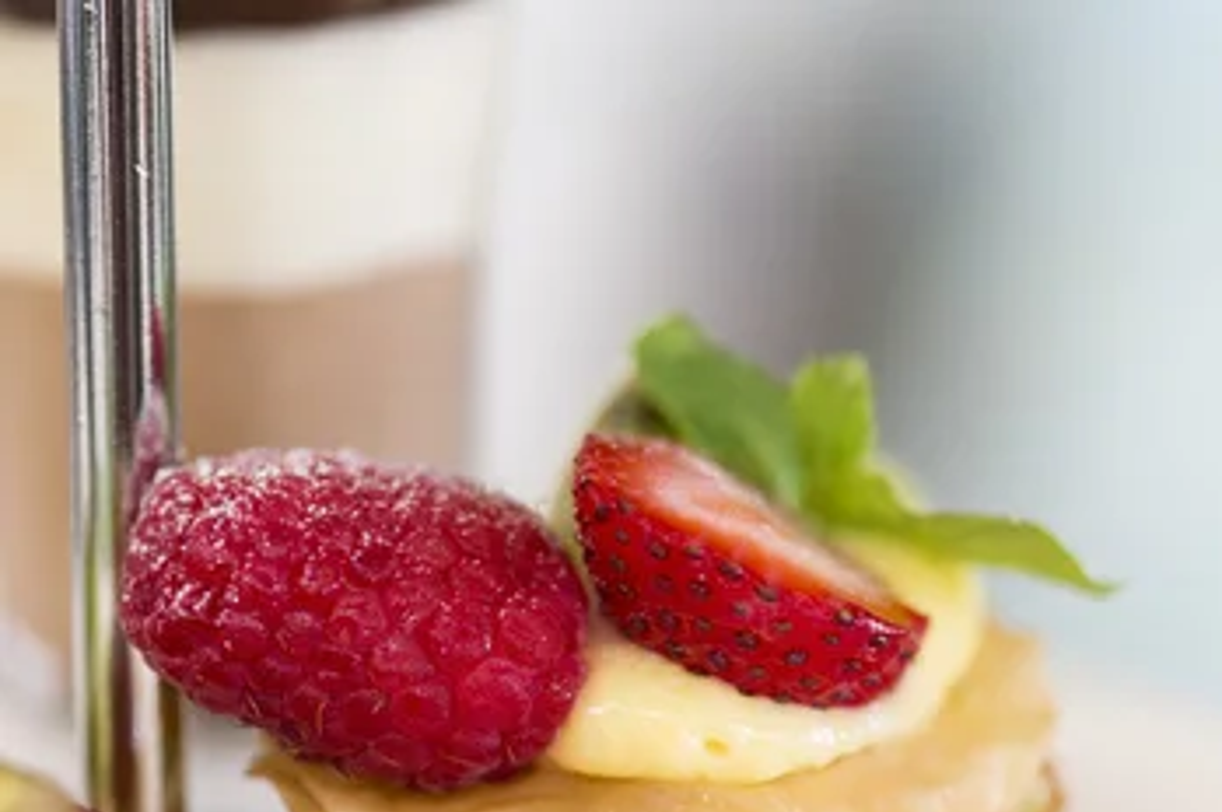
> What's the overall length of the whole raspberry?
Approx. 2.7 centimeters
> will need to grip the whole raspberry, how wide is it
Approx. 1.7 centimeters
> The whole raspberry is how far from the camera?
Approx. 27.9 centimeters
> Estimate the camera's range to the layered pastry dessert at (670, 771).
Approx. 28.8 centimeters
